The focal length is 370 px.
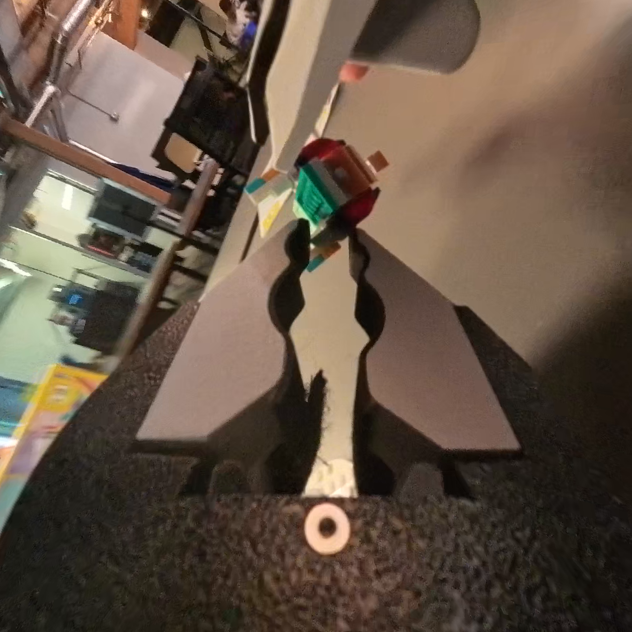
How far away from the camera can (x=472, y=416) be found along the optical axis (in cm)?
7.1

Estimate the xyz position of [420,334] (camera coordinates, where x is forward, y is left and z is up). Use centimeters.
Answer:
(8.7, -2.4, -0.3)

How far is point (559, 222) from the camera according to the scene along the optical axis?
12.6 cm

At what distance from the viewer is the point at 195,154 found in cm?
252.7

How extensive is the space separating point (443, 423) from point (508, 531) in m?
0.019

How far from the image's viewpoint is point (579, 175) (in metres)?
0.125

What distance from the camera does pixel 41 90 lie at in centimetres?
471.3

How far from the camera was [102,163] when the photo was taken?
176.34 inches

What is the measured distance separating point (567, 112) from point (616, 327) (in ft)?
0.293

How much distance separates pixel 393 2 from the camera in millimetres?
95

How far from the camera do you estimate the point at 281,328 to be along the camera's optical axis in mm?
103

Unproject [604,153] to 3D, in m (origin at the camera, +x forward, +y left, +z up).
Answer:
(0.119, -0.099, 0.056)

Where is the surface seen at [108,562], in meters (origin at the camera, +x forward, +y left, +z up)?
(0.052, 0.025, -0.030)

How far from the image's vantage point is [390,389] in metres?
0.075
